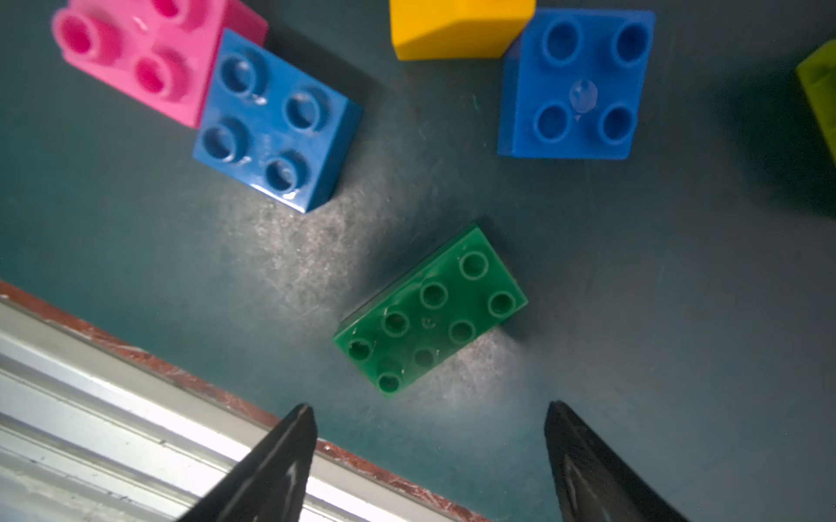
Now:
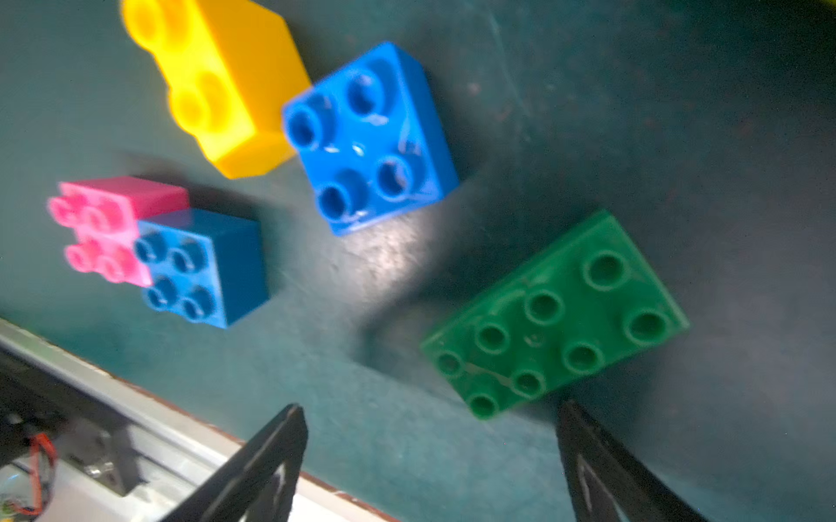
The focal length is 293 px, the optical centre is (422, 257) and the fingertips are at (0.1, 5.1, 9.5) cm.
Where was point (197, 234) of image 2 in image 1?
[328, 87]
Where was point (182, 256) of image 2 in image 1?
[309, 104]
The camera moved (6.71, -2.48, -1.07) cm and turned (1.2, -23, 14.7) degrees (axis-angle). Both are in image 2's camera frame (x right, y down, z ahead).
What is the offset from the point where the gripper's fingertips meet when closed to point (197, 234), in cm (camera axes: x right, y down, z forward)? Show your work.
In image 1: (328, 87)
Lens distortion: small
Without the rotation = (328, 87) rotated by (-1.2, 23, -14.7) degrees = (412, 119)
Parallax in x = 412 - 197 = 215 px
Pixels from centre = 412 - 422 = -10 px
Depth = (focal length * move right - pixels from centre * move ahead) / parallax = (293 * 6.71 - (-10) * (-1.07)) / 215 = (1966.03 - 10.7) / 215 = 1955.33 / 215 = 9.1 cm
Right of the camera = (x - centre x) * depth / focal length = (197 - 422) * 9.1 / 293 = -7.0 cm
Down from the camera = (y - centre y) * depth / focal length = (234 - 257) * 9.1 / 293 = -0.7 cm
From the fingertips = (right, down, depth) - fingertips = (-7.0, -0.7, 9.1) - (0.1, 5.1, 9.5) = (-7.1, -5.8, -0.4) cm
Is that point where the fingertips would close? no
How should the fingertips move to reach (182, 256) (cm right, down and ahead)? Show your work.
In image 1: (309, 104)
Lens distortion: small
Without the rotation = (309, 104) rotated by (-1.2, 23, -14.7) degrees = (401, 141)
Parallax in x = 401 - 182 = 219 px
Pixels from centre = 401 - 422 = -21 px
Depth = (focal length * move right - pixels from centre * move ahead) / parallax = (293 * 6.71 - (-21) * (-1.07)) / 219 = (1966.03 - 22.47) / 219 = 1943.56 / 219 = 8.9 cm
Right of the camera = (x - centre x) * depth / focal length = (182 - 422) * 8.9 / 293 = -7.3 cm
Down from the camera = (y - centre y) * depth / focal length = (256 - 257) * 8.9 / 293 = 0.0 cm
From the fingertips = (right, down, depth) - fingertips = (-7.3, 0.0, 8.9) - (0.1, 5.1, 9.5) = (-7.4, -5.1, -0.6) cm
Is that point where the fingertips would close? no
